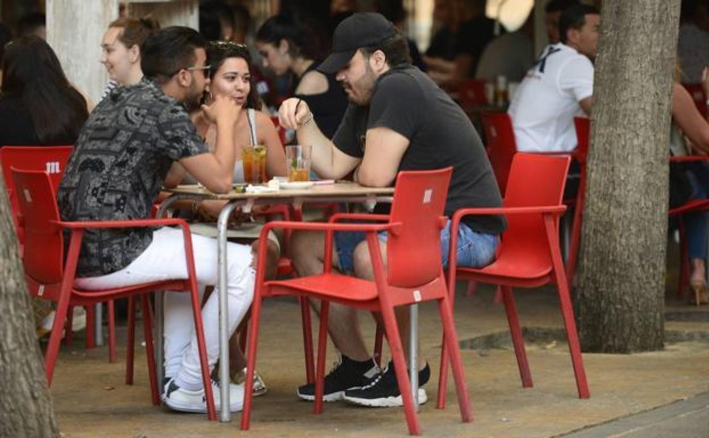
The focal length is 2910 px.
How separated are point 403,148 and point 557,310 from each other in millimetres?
5091

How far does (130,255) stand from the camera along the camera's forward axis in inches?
406

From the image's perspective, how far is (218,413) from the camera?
1067 cm

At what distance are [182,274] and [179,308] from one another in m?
0.74

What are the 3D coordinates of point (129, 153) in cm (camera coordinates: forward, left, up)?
(1037, 80, 23)

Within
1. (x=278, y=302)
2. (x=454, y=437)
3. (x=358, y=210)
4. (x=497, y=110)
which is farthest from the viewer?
(x=497, y=110)

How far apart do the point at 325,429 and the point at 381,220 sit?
1117mm

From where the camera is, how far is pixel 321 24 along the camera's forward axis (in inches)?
858

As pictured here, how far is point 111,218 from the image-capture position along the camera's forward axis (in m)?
10.3

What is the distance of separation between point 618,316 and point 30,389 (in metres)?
5.23

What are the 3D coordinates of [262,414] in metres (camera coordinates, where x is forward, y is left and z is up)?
(10.79, 0.34, -0.72)

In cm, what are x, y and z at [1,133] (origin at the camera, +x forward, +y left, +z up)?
(1330, 161, 39)

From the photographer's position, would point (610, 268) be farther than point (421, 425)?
Yes

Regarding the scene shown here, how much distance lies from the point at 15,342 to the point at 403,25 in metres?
21.6

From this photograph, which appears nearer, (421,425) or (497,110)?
(421,425)

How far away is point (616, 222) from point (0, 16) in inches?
540

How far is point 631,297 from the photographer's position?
43.1ft

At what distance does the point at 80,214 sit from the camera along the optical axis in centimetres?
1033

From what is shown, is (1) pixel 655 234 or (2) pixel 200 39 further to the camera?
(1) pixel 655 234

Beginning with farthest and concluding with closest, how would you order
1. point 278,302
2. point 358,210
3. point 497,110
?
point 497,110
point 278,302
point 358,210

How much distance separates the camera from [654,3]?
514 inches

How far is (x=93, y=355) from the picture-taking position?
44.1 feet

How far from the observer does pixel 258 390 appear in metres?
11.5
